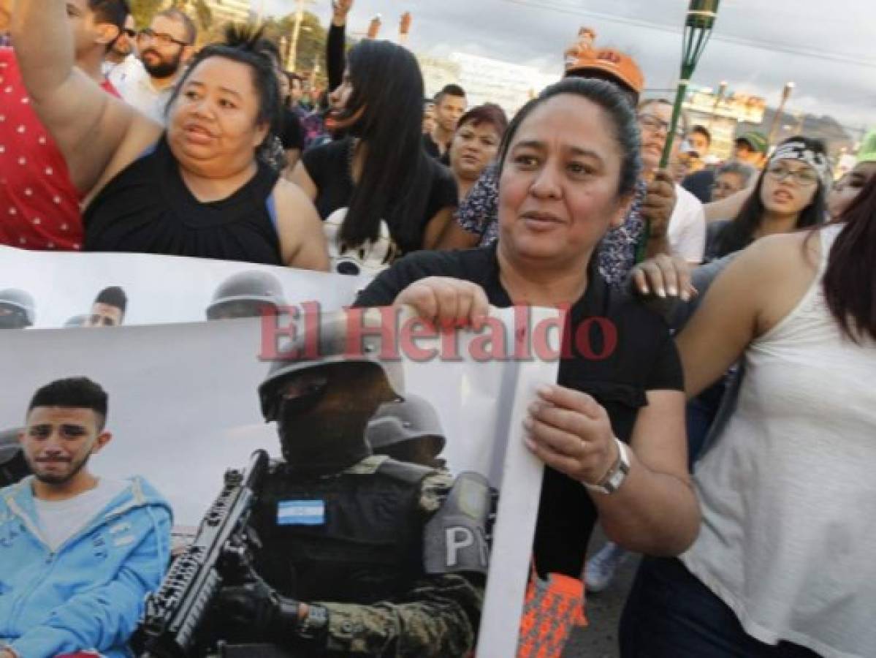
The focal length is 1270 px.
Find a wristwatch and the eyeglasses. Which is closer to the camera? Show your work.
Wristwatch: pixel (613, 472), depth ≈ 150.5 cm
Eyeglasses: pixel (795, 175), depth ≈ 308.2 cm
Compare the depths: 150.5 < 308.2
Closer to the camera: wristwatch
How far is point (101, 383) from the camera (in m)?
1.482
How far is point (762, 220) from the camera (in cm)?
310.8
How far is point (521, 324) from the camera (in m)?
1.502
